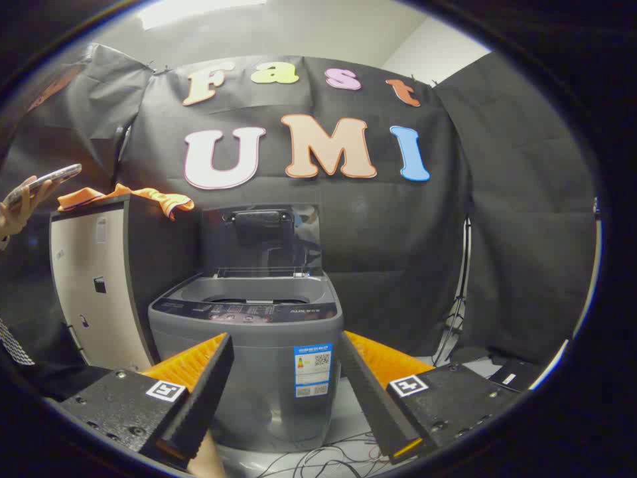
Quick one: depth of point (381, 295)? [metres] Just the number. 0.742
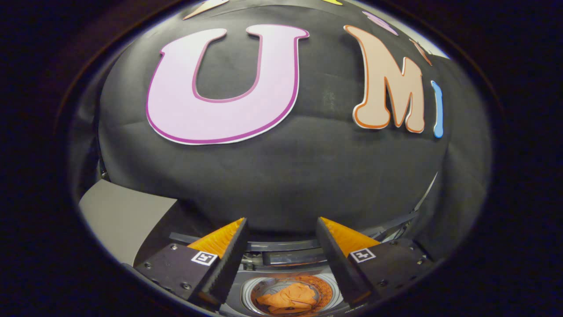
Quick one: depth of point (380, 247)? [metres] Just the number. 0.069
